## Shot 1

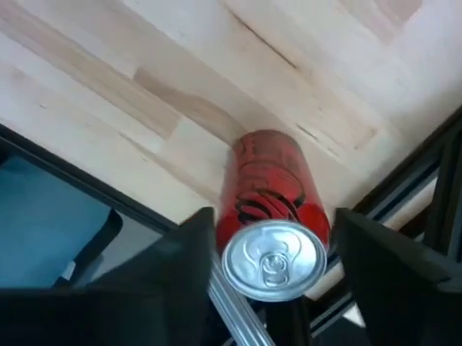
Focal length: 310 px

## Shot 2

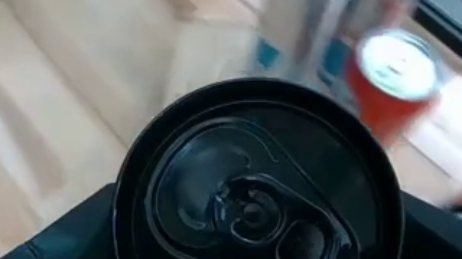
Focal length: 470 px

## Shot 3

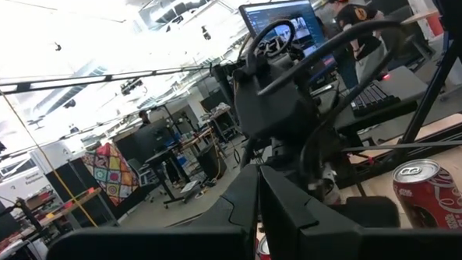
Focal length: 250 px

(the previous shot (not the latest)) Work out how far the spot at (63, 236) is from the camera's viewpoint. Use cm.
7.6 cm

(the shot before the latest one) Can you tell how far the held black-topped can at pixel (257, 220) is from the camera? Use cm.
8.9 cm

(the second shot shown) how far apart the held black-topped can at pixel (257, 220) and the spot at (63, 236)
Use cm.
3.5 cm

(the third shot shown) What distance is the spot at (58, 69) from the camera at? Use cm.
359.5 cm

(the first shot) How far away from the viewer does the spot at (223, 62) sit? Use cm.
23.6 cm

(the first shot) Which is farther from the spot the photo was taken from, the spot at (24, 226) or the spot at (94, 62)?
the spot at (24, 226)

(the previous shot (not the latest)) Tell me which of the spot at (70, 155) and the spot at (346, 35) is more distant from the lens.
the spot at (70, 155)

